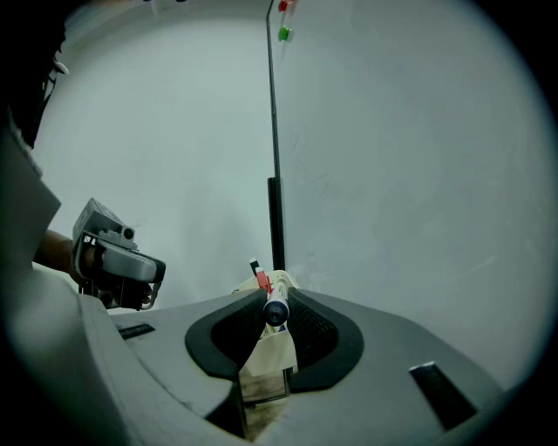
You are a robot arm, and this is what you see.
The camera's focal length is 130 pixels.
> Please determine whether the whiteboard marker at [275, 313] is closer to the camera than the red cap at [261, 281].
yes
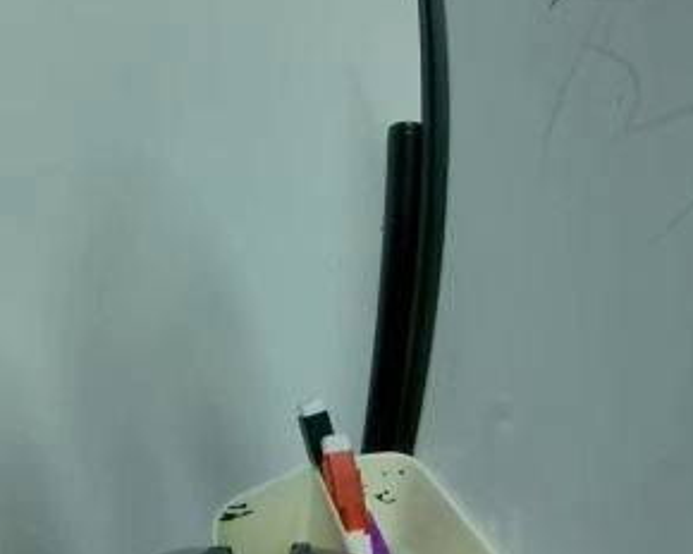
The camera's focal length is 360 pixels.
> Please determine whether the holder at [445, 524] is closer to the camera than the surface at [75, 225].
yes
